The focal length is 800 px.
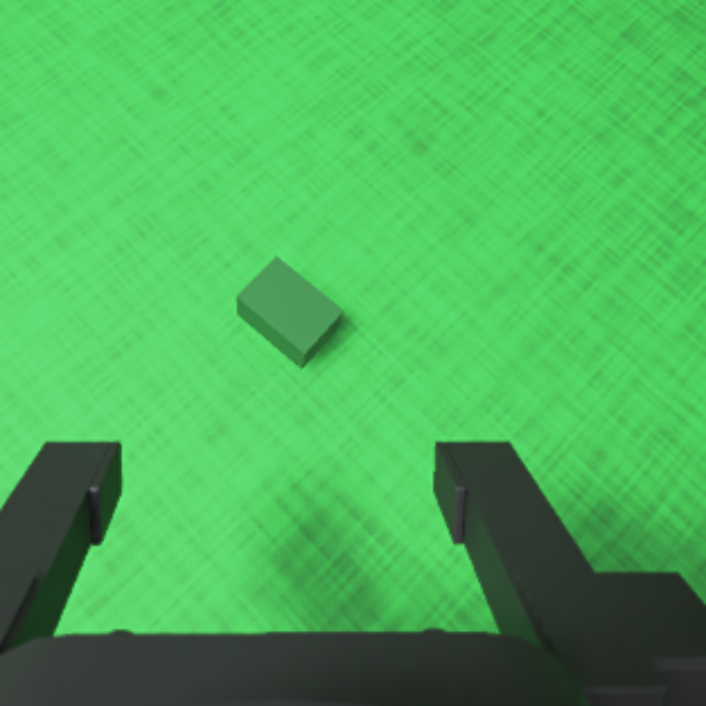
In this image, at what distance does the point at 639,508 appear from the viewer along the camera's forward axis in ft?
0.919

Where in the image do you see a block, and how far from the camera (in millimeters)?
(289, 312), 267 millimeters

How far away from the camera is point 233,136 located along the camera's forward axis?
305mm

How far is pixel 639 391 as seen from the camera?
0.960 feet

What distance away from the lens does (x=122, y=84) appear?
30.7 cm

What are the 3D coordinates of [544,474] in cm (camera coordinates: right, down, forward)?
(6.3, 3.9, 28.0)

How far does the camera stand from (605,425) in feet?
0.943

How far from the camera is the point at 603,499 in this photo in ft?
0.917

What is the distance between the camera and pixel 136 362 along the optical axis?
0.900ft

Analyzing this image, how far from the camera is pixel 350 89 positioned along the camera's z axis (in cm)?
31.8
